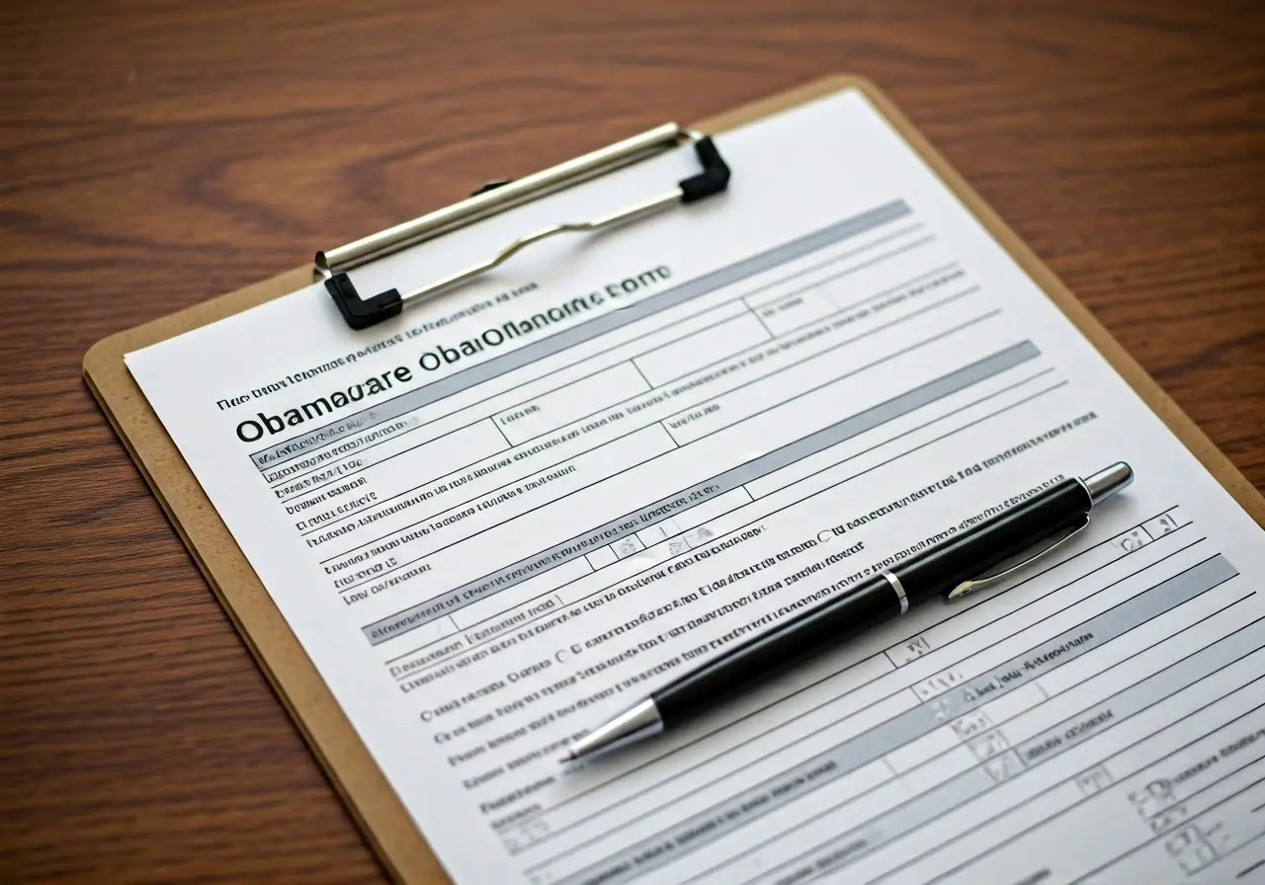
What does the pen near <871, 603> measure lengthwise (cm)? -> 13.4
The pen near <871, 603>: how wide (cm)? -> 0.9
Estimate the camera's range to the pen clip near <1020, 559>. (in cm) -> 40.6
